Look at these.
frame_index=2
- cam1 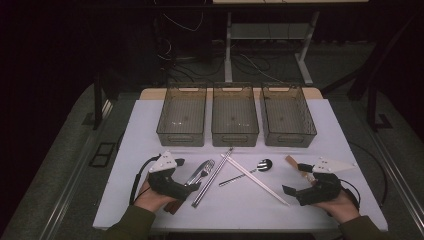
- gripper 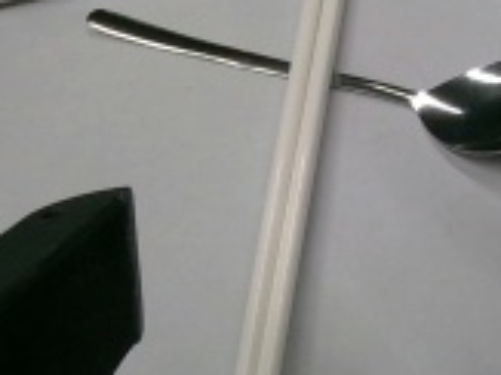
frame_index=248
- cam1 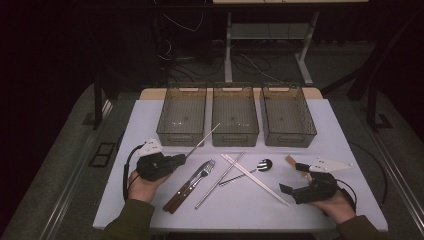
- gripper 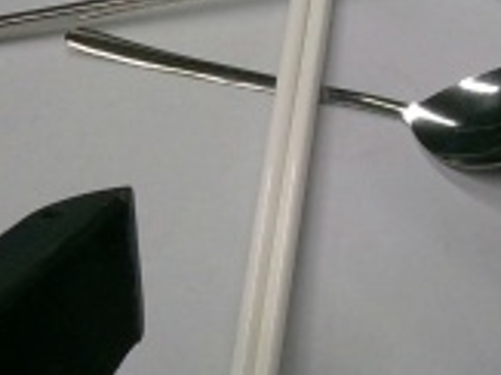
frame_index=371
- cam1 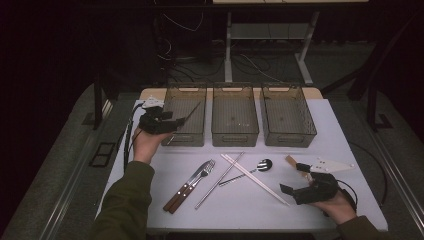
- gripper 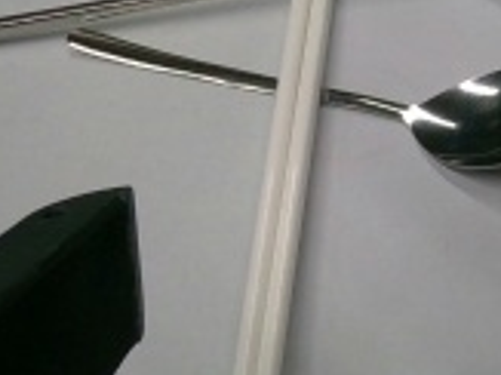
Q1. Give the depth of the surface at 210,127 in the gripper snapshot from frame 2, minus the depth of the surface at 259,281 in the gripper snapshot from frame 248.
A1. 4.6 cm

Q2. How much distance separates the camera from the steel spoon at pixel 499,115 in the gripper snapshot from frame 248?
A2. ~16.0 cm

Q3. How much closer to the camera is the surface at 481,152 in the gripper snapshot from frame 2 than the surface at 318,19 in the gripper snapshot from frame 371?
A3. 6.0 cm

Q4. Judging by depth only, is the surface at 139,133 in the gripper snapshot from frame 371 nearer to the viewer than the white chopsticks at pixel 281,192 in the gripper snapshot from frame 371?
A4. No

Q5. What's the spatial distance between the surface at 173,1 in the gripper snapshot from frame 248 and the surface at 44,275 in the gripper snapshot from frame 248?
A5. ~20.4 cm

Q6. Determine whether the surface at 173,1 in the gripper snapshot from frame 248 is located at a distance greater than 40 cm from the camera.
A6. No

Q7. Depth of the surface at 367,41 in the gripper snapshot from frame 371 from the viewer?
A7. ~21.8 cm

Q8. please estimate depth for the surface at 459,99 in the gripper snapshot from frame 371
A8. ~17.3 cm

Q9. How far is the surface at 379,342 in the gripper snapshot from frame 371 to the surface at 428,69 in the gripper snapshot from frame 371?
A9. ~9.2 cm

